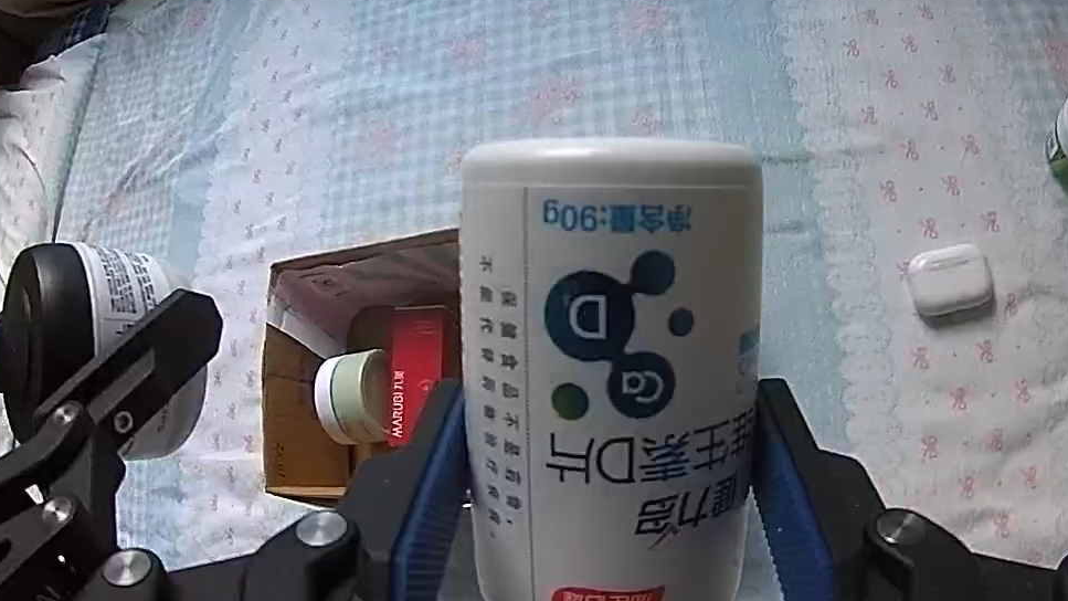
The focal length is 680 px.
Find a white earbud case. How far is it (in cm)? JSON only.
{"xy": [944, 284], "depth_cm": 40.7}
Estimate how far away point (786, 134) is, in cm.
49.0
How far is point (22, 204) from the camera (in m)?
0.704
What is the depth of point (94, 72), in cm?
83.3
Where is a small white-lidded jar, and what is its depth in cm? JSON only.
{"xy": [350, 394], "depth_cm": 44.4}
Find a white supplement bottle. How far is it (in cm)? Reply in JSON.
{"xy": [607, 389], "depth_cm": 8.5}
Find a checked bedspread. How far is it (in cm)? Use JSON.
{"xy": [989, 24], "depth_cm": 46.8}
